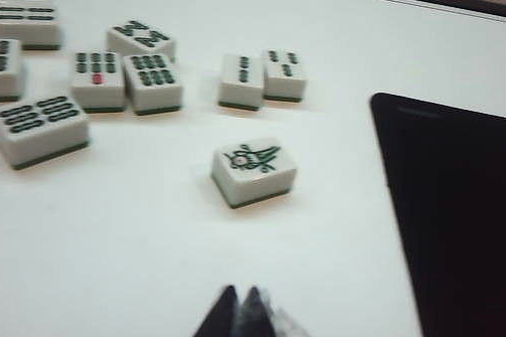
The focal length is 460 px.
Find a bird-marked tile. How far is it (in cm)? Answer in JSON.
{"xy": [253, 170], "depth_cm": 26.8}
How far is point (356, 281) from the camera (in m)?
0.249
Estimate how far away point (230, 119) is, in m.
0.337
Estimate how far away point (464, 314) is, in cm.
24.5
